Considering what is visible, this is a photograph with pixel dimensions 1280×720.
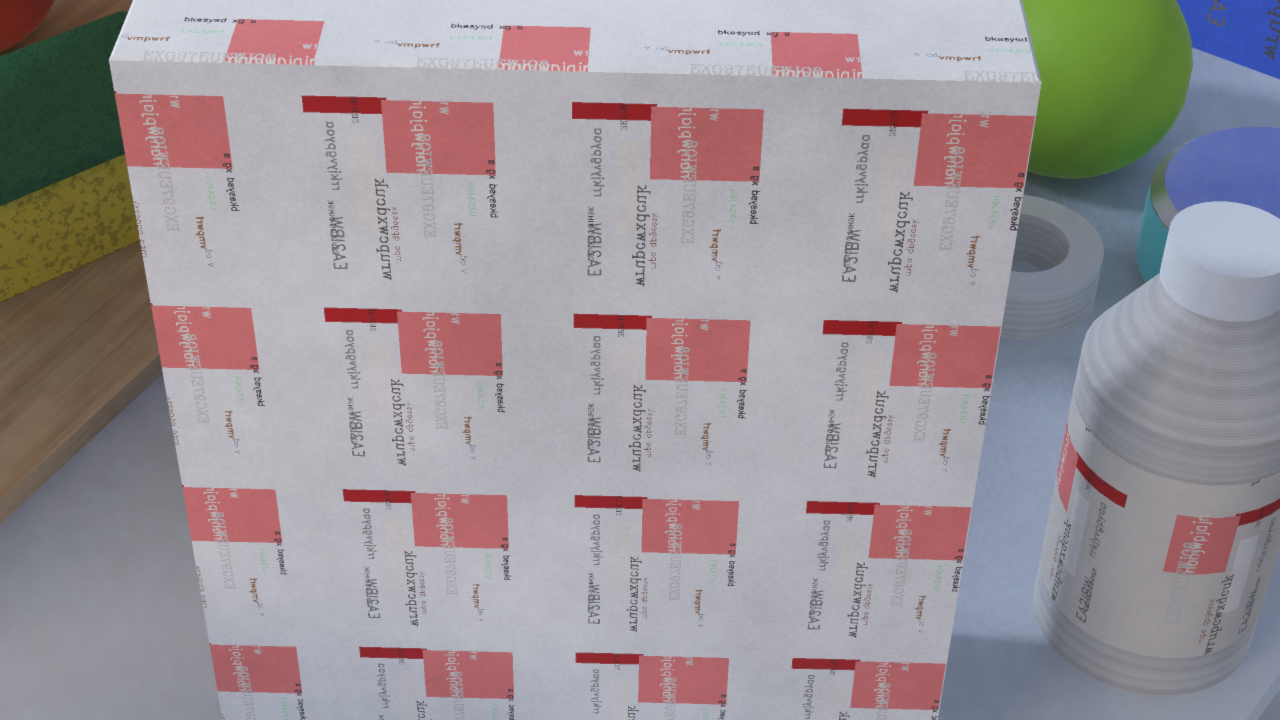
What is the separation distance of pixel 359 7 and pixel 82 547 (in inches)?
9.60

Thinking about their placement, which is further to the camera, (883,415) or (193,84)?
(883,415)

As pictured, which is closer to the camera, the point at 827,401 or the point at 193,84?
the point at 193,84

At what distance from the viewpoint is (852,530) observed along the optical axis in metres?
0.460

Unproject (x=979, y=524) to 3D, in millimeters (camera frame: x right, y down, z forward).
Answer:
(97, 47, 599)

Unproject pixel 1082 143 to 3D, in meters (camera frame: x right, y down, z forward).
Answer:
(0.147, -0.072, 0.694)

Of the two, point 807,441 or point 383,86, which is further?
point 807,441

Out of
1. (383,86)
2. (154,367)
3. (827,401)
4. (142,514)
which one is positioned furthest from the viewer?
(154,367)

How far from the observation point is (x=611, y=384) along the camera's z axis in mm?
434

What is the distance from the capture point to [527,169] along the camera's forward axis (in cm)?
40.0

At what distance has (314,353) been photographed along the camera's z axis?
431 mm

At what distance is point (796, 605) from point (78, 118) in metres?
0.315

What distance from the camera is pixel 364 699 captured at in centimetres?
50.0

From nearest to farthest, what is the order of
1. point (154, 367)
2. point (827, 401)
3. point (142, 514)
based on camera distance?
1. point (827, 401)
2. point (142, 514)
3. point (154, 367)

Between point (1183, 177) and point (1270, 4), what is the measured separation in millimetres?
511

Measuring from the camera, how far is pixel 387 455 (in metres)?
0.449

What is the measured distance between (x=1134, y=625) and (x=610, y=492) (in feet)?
0.529

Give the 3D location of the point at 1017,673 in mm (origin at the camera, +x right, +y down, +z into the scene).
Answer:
(100, 83, 556)

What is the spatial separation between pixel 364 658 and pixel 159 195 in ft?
0.445

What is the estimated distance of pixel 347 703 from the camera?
501mm

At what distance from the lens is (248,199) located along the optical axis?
0.406 meters

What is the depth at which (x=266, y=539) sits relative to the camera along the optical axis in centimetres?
46.6

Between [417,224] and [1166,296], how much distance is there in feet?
0.629
